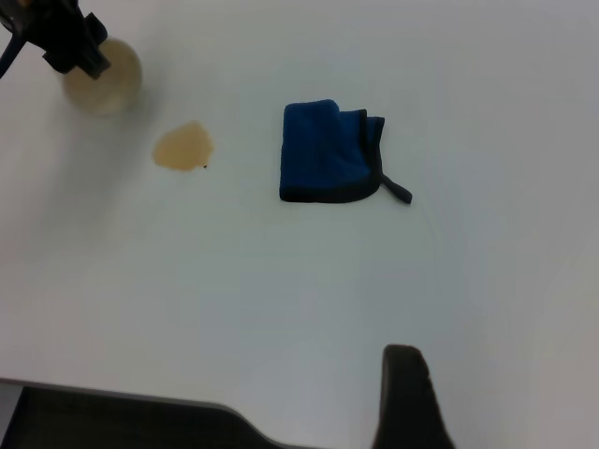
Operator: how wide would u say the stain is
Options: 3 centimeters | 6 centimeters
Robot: 6 centimeters
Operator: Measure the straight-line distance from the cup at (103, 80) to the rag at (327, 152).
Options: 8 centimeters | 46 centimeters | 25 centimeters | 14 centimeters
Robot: 25 centimeters
